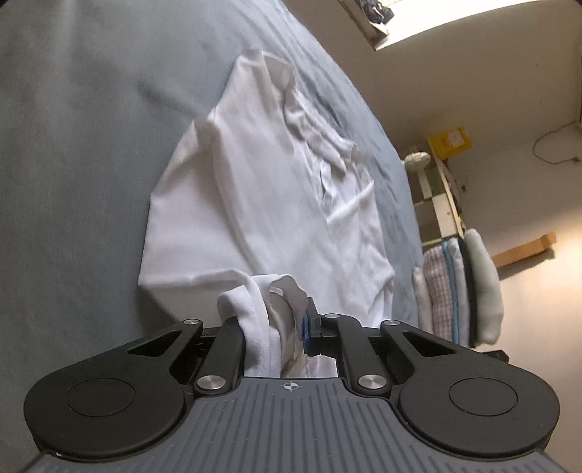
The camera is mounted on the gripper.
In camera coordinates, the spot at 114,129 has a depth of 155 millimeters.
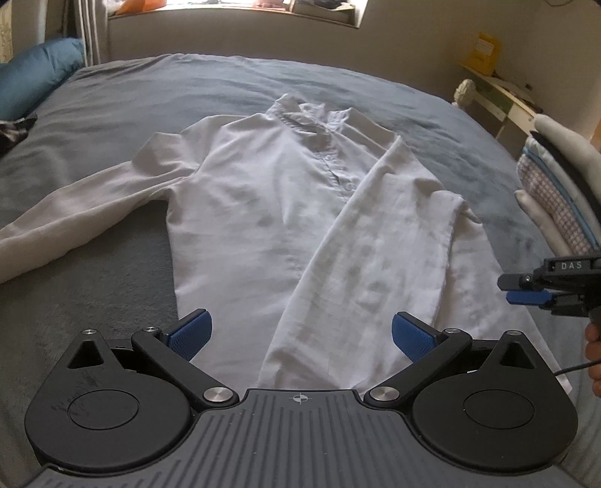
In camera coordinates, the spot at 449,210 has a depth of 364 millimeters.
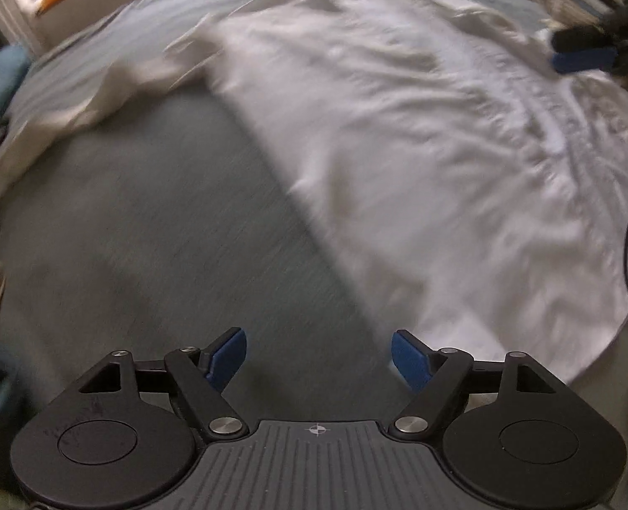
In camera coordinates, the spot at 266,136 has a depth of 216 millimeters.
